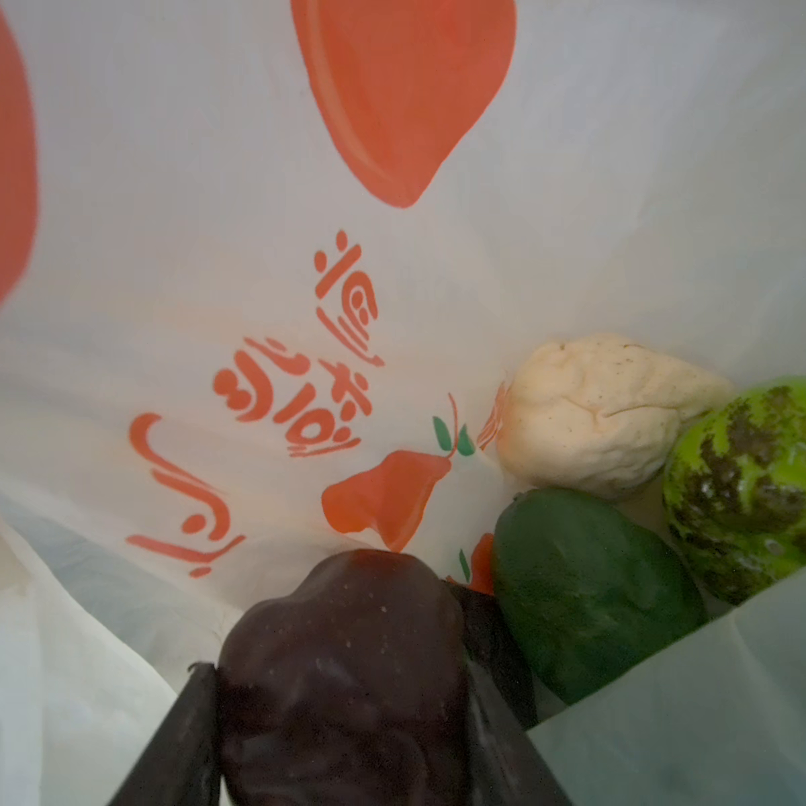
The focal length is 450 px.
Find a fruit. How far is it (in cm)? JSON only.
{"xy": [596, 592], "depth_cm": 14.7}
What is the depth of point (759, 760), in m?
0.096
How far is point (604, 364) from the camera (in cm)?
16.7
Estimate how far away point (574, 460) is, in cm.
16.6
